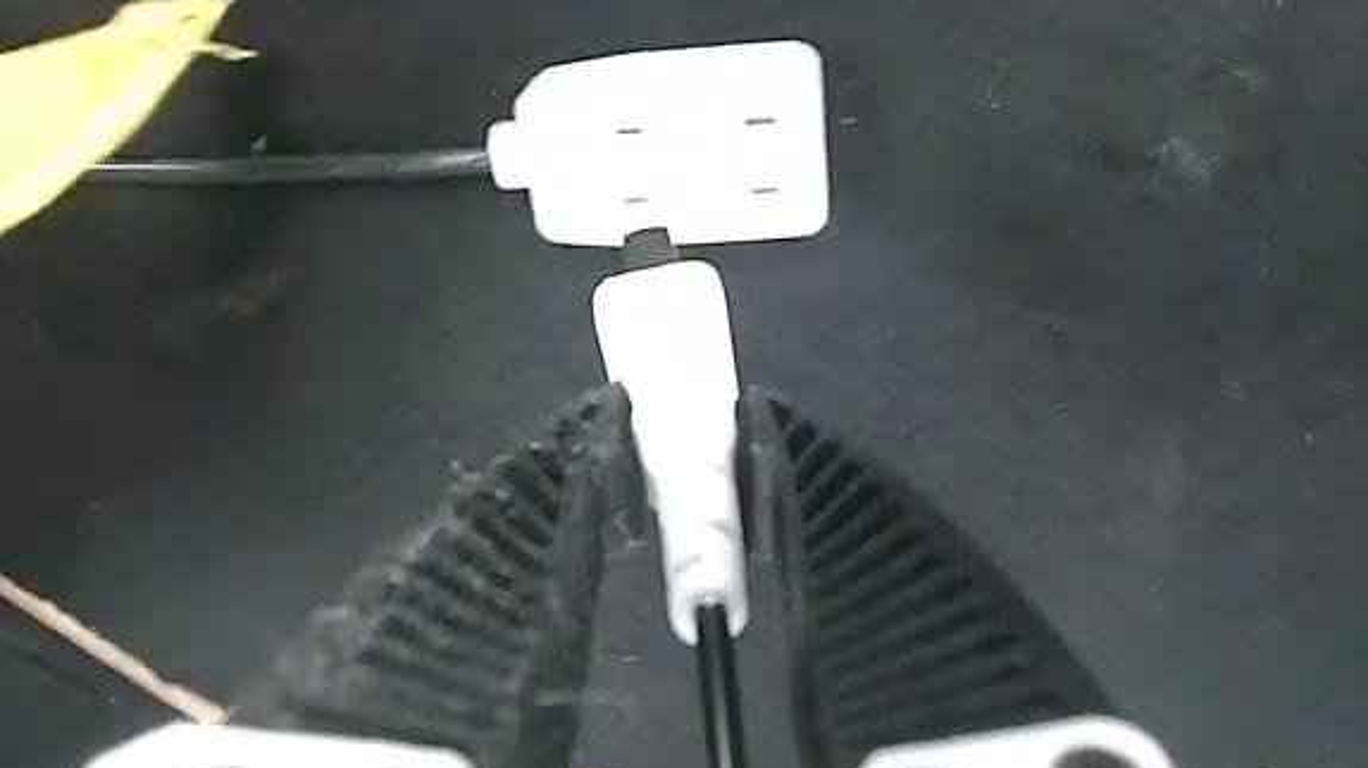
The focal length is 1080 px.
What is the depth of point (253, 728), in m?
0.079
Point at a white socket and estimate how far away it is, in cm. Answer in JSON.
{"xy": [673, 144], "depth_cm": 17.5}
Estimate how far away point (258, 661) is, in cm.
25.2
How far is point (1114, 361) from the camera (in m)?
0.210
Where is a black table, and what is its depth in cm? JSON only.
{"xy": [1192, 72], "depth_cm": 18.5}
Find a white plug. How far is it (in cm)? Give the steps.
Location: (670, 330)
Edge pixels: (653, 268), (709, 605)
Apparent size = √((709 - 653)² + (605 - 268)²) = 342 px
Actual size ≈ 4.1 cm
Depth = focal length · actual size / apparent size = 1080 · 4.1 / 342 = 12.9 cm
